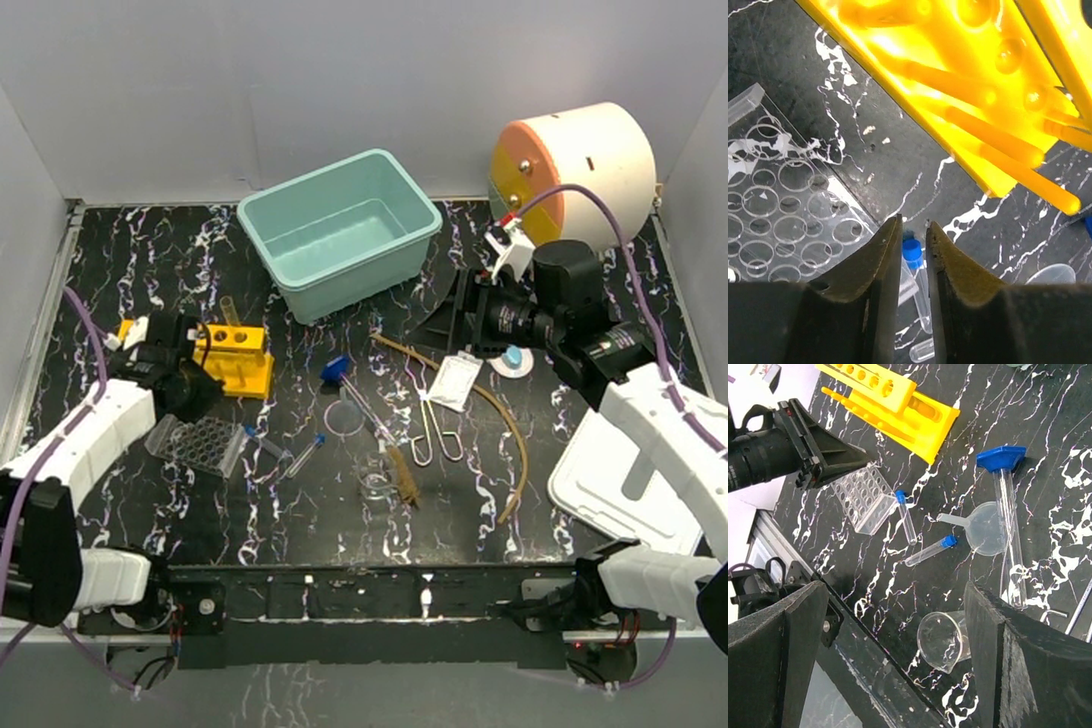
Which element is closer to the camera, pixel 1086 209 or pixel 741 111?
pixel 741 111

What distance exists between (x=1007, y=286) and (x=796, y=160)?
155mm

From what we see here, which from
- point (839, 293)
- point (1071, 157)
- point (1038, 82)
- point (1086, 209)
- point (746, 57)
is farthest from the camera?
point (1086, 209)

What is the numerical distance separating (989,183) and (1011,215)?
5.0 centimetres

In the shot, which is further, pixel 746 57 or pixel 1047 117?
pixel 1047 117

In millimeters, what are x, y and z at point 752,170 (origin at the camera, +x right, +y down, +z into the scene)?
(-79, -5, 165)

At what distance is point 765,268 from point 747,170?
0.198 feet

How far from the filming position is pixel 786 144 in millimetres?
167

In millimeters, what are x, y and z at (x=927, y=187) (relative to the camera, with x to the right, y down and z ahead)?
(11, 4, 205)

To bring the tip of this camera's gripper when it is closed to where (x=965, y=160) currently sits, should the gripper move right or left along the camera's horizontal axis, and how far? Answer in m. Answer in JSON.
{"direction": "right", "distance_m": 0.031}

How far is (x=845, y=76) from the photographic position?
164 millimetres

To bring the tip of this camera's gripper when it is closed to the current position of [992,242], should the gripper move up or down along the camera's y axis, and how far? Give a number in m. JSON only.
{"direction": "down", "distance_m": 0.026}

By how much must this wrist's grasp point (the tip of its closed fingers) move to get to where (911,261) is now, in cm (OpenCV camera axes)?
(0.0, 3.1, 6.0)

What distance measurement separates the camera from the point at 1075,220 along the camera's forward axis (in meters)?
0.262

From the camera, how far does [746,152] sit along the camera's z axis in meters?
0.161

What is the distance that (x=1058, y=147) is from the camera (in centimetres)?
22.6

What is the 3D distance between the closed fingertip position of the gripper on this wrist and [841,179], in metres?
0.056

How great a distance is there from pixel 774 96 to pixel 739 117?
0.061 feet

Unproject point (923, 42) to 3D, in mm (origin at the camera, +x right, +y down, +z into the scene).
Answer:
(6, -66, 155)

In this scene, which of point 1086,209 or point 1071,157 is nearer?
point 1071,157

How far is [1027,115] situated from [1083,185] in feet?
0.329

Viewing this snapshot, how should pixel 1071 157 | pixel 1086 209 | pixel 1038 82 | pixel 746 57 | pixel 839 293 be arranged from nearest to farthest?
pixel 839 293 < pixel 746 57 < pixel 1038 82 < pixel 1071 157 < pixel 1086 209

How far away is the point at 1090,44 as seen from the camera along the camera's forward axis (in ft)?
0.307

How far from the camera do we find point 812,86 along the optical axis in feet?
0.527

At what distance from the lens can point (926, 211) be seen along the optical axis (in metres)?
0.211

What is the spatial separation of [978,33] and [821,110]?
86mm

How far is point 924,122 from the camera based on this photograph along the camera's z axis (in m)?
0.176
